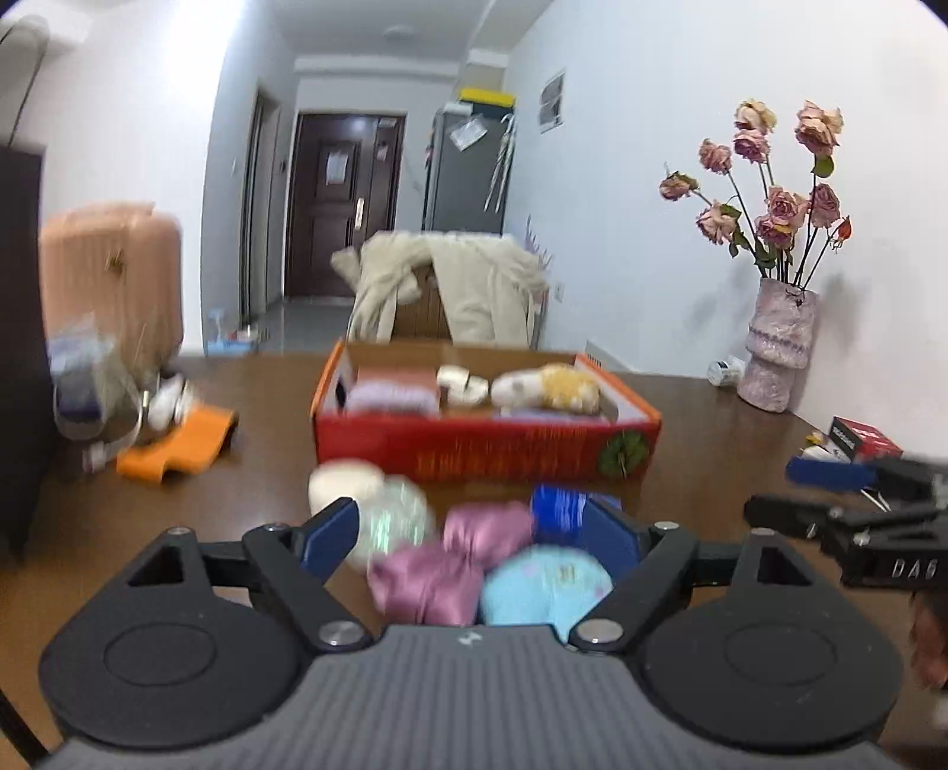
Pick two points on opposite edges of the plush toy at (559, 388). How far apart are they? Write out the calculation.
True size ≈ 13.0 cm
Edges: (493, 383), (599, 391)
Size in the image = √((599 - 493)² + (391 - 383)²) = 106 px
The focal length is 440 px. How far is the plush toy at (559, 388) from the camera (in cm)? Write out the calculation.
Depth = focal length × true size / size in the image = 440 × 13.0 / 106 = 54.0 cm
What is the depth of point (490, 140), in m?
2.73
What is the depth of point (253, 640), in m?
0.05
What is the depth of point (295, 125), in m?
3.82
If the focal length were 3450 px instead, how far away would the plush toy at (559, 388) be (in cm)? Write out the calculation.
Depth = focal length × true size / size in the image = 3450 × 13.0 / 106 = 423.1 cm
